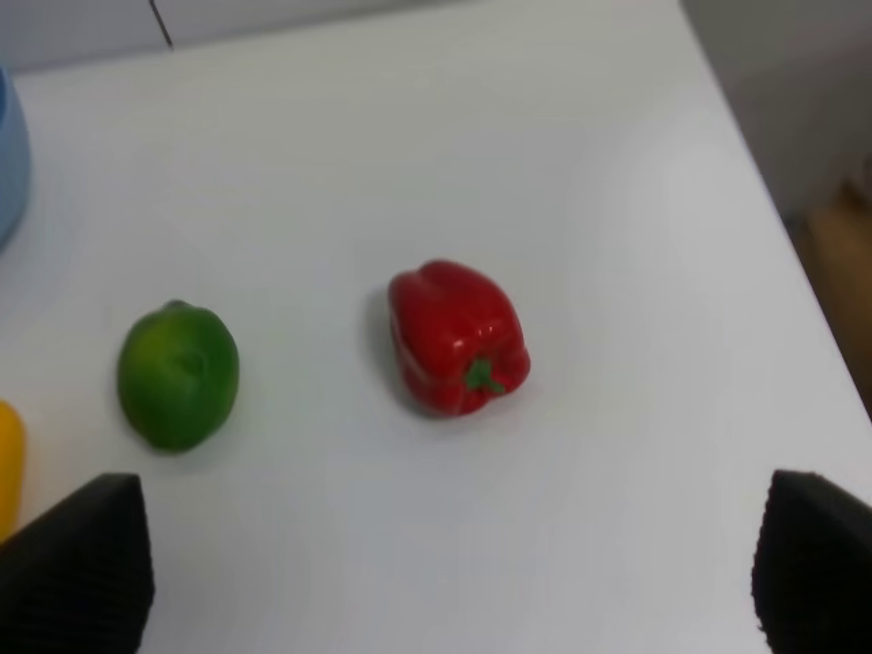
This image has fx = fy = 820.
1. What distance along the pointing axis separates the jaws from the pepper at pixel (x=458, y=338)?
Only counting the approach direction, the pepper at pixel (x=458, y=338) is forward of the fingertip plane by 0.300 m.
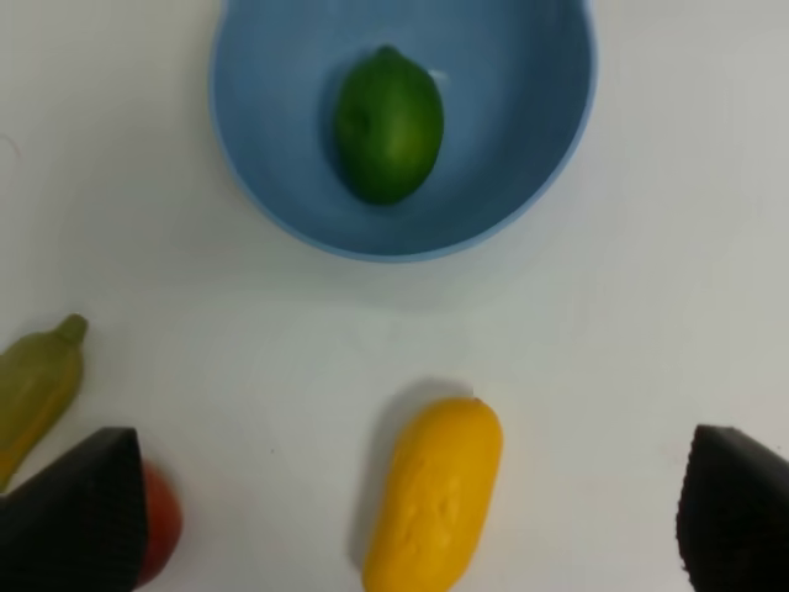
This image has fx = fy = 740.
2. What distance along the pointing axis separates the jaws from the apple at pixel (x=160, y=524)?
Only counting the approach direction, the apple at pixel (x=160, y=524) is forward of the fingertip plane by 0.223 m.
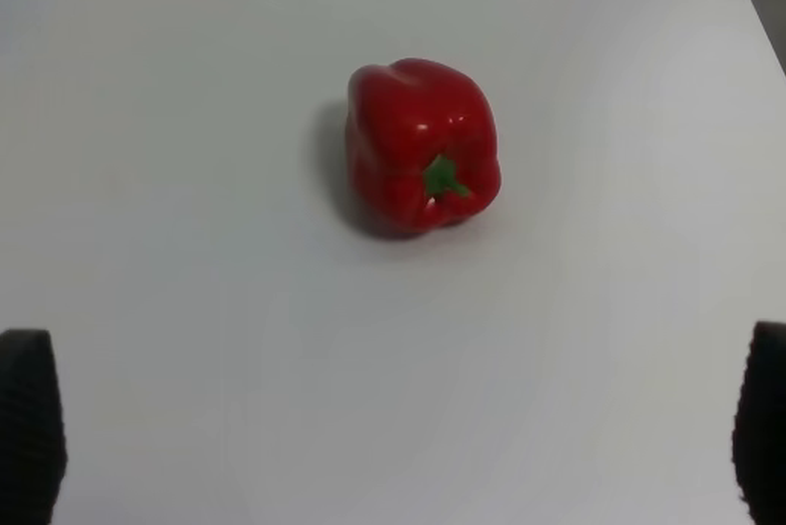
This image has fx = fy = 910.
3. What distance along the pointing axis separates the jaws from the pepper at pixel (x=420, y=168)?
Only counting the approach direction, the pepper at pixel (x=420, y=168) is forward of the fingertip plane by 0.297 m.
